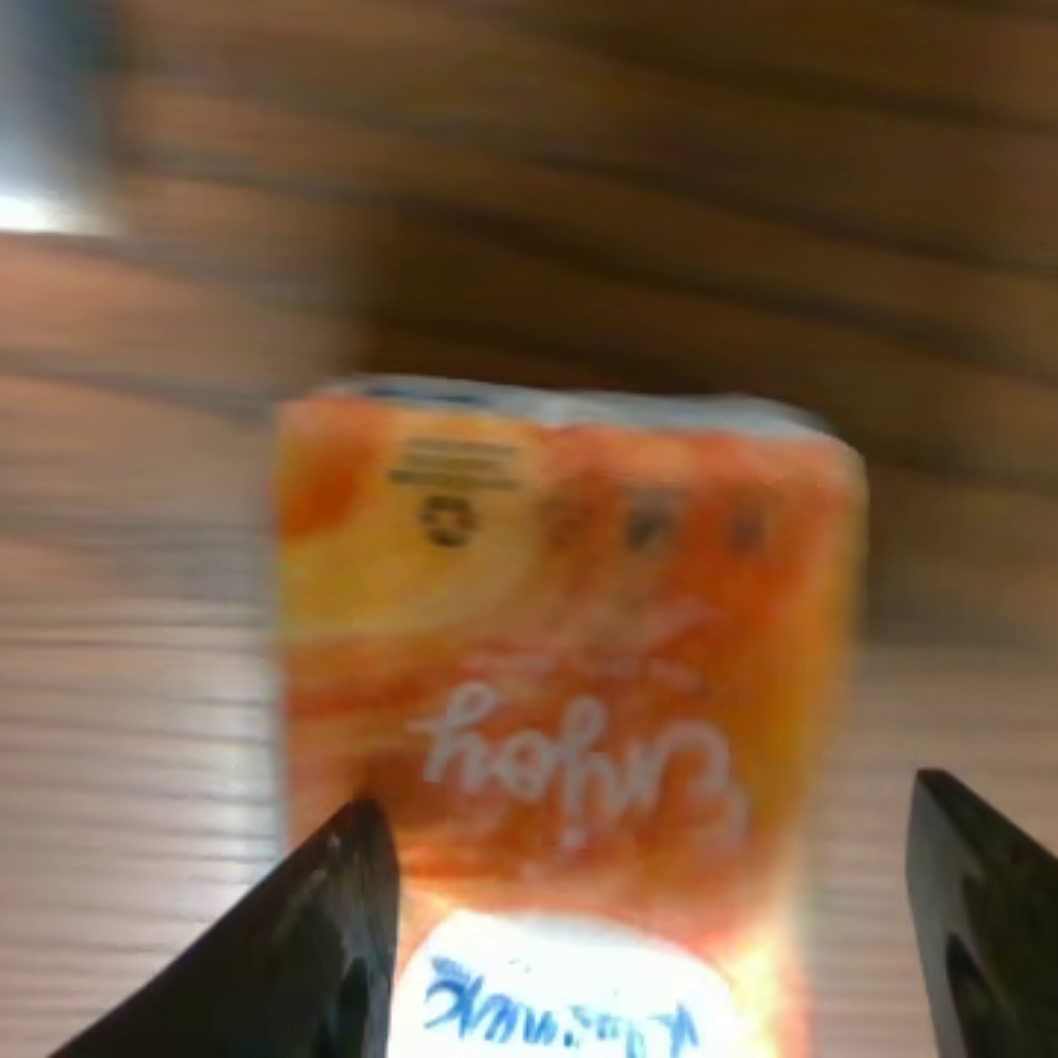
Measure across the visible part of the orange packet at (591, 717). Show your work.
Real size ≈ 5.9 cm
Opposite edges: (280, 717), (830, 717)
Apparent size = 830 - 280 = 550 px
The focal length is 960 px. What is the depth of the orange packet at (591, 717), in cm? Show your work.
Depth = focal length * real size / apparent size = 960 * 5.9 / 550 = 10.3 cm
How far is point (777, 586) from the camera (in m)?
0.100
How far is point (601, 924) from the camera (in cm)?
10.0
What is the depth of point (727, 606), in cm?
9.8
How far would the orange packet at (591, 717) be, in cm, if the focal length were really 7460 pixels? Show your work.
Depth = focal length * real size / apparent size = 7460 * 5.9 / 550 = 80.0 cm
